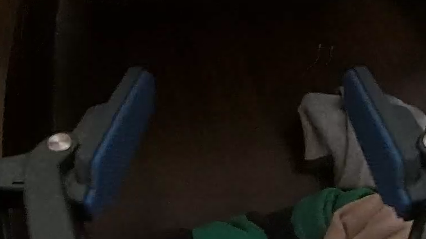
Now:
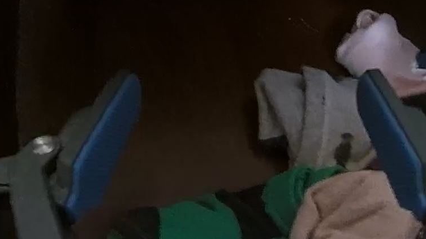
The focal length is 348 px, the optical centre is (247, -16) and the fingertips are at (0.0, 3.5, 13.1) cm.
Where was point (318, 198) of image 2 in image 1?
[345, 219]
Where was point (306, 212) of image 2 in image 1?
[334, 232]
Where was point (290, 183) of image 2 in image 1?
[319, 205]
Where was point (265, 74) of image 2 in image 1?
[308, 98]
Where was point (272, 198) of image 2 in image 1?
[301, 220]
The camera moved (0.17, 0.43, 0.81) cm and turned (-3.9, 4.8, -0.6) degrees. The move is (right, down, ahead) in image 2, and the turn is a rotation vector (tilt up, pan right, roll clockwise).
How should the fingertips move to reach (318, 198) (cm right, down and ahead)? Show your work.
Match in image 1: (345, 219)
Lens distortion: too large to triangulate
Depth ≈ 11.9 cm
Right of the camera ≈ 2.9 cm
Down from the camera ≈ 8.6 cm
Offset = (right, down, depth) − fingertips = (2.9, 8.6, 11.9) − (0.0, 3.5, 13.1) = (2.9, 5.1, -1.2) cm
Would the fingertips close on that exact spot? no
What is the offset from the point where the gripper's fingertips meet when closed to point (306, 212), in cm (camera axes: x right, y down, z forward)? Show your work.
Match in image 1: (334, 232)
Lens distortion: too large to triangulate
Depth ≈ 11.5 cm
Right of the camera ≈ 2.4 cm
Down from the camera ≈ 9.1 cm
Offset = (right, down, depth) − fingertips = (2.4, 9.1, 11.5) − (0.0, 3.5, 13.1) = (2.4, 5.6, -1.6) cm
Would the fingertips close on that exact spot? no
